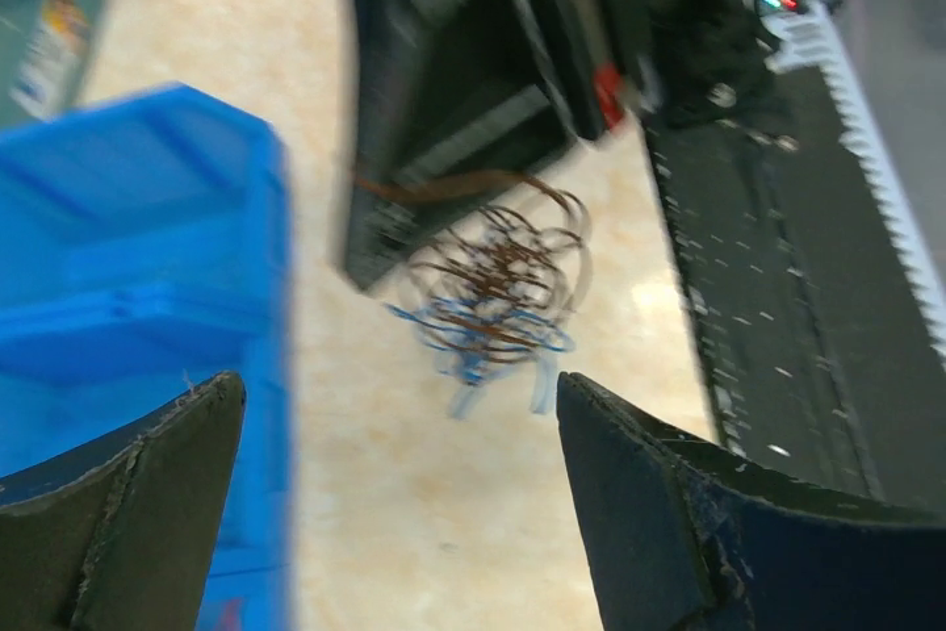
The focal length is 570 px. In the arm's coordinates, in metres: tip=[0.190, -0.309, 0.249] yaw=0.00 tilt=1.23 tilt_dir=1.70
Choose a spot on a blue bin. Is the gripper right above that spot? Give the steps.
Blue bin: at (143, 257)
Spot straight below the gripper: (515, 462)
Offset right in the picture ≈ -0.297 m
Offset up in the picture ≈ 0.172 m
Picture right, in the arm's axes = (cos(yaw), sin(yaw)) = (cos(0.00), sin(0.00)) = (1.000, 0.000)
Picture up, in the arm's axes = (-sin(yaw), cos(yaw)) = (0.000, 1.000)
Move = offset right × picture right + offset up × picture up = -0.297 × (1.000, 0.000) + 0.172 × (0.000, 1.000) = (-0.297, 0.172) m
Goal = tip + move = (0.190, -0.309) + (-0.297, 0.172) = (-0.107, -0.137) m
Distance to move = √((-0.297)² + 0.172²) = 0.343 m
Lined up (within 0.02 m)? 0.343 ≥ 0.02, so no
